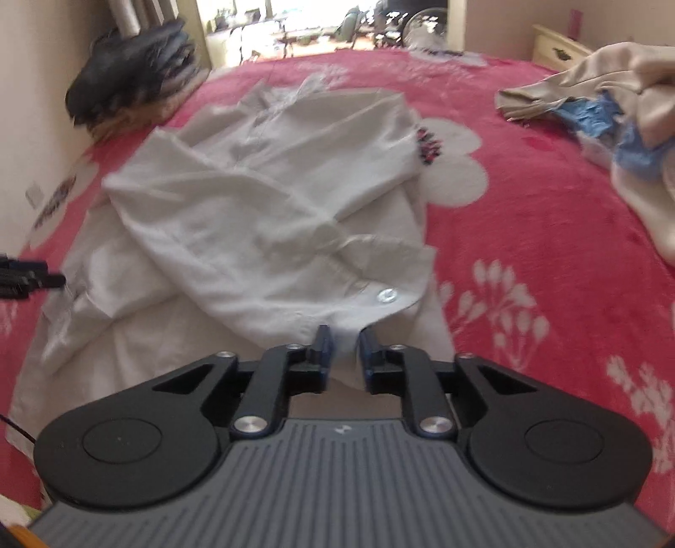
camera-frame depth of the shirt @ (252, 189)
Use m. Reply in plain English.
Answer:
The shirt @ (252, 189) appears at a camera distance of 0.243 m.
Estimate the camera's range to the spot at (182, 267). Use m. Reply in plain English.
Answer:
Seen from the camera, the spot at (182, 267) lies at a depth of 0.198 m.
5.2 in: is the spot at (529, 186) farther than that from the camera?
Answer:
yes
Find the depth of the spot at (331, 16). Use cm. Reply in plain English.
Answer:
The estimated depth of the spot at (331, 16) from the camera is 236.4 cm.
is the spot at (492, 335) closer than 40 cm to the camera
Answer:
yes
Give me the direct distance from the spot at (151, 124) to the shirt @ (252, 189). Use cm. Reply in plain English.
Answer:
The real-world distance between the spot at (151, 124) and the shirt @ (252, 189) is approximately 45.3 cm.
